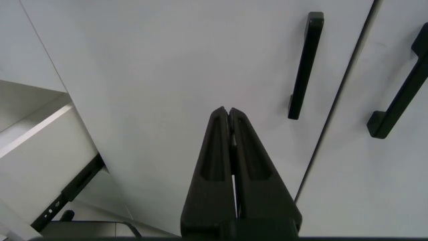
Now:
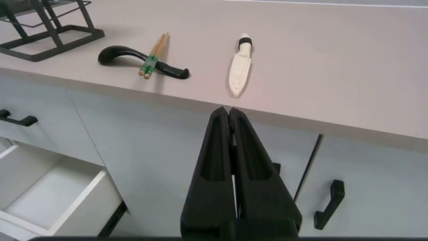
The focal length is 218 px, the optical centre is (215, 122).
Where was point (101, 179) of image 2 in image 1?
[64, 113]
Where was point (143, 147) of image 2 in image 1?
[105, 30]
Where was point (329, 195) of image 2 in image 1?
[407, 64]
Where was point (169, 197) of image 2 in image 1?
[150, 131]
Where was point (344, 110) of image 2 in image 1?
out of view
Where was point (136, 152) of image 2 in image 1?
[98, 46]
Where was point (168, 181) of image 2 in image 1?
[146, 98]
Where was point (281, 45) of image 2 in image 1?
out of view
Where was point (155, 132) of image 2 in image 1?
out of view
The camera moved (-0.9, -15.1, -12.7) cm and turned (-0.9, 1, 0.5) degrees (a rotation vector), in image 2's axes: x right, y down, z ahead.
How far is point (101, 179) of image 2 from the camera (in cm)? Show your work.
Match in image 1: (64, 113)
Lens distortion: small
Corrected for the turn = (64, 113) rotated by (0.9, -1, -0.5) degrees = (58, 111)
Shift in y = 111 - 179 = -68 px
Pixels from centre = 111 - 122 = -11 px
Depth = (focal length × move down - pixels from centre × move ahead) / shift = (218 × (-15.1) - (-11) × (-12.7)) / (-68) = (-3291.8 - 139.7) / (-68) = -3431.5 / (-68) = 50.5 cm
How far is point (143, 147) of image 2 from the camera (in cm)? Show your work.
Match in image 1: (105, 30)
Lens distortion: small
Corrected for the turn = (105, 30) rotated by (0.9, -1, -0.5) degrees = (99, 26)
Shift in y = 26 - 147 = -121 px
Pixels from centre = 26 - 122 = -96 px
Depth = (focal length × move down - pixels from centre × move ahead) / shift = (218 × (-15.1) - (-96) × (-12.7)) / (-121) = (-3291.8 - 1219.2) / (-121) = -4511 / (-121) = 37.3 cm
